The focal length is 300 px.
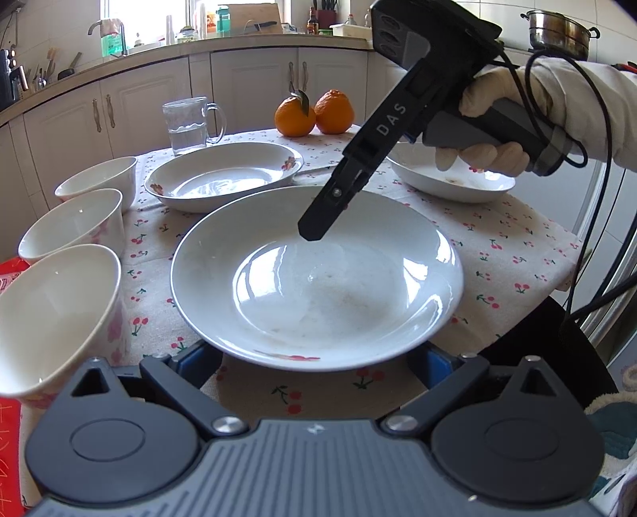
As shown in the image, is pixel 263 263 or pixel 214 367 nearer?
pixel 214 367

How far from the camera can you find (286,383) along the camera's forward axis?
0.468 feet

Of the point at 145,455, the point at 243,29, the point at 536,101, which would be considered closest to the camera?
the point at 145,455

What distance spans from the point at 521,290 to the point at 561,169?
2.597 feet

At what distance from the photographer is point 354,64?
1188 millimetres

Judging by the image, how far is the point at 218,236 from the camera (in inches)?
7.81

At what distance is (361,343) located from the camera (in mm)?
151

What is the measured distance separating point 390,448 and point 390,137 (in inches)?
5.39

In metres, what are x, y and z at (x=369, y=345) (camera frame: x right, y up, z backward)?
(0.028, -0.040, -0.149)

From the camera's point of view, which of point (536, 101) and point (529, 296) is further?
point (529, 296)

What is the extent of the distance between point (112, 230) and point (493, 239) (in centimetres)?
34.1

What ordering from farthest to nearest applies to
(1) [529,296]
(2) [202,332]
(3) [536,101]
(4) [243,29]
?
(4) [243,29] → (1) [529,296] → (3) [536,101] → (2) [202,332]

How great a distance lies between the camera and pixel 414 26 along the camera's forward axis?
0.418ft

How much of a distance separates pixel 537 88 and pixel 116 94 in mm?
1270

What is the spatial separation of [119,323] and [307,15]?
1.942 meters

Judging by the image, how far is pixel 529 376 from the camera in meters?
0.073

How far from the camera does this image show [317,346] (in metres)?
0.151

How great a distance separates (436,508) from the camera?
35 mm

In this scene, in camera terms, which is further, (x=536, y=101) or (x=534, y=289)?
(x=534, y=289)

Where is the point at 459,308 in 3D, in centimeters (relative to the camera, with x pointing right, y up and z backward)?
(9.7, -2.7, -18.2)

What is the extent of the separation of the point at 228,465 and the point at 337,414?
92mm

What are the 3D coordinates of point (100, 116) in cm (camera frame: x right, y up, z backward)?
(-84.4, 59.4, -82.3)

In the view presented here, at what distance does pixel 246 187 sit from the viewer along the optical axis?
335 mm
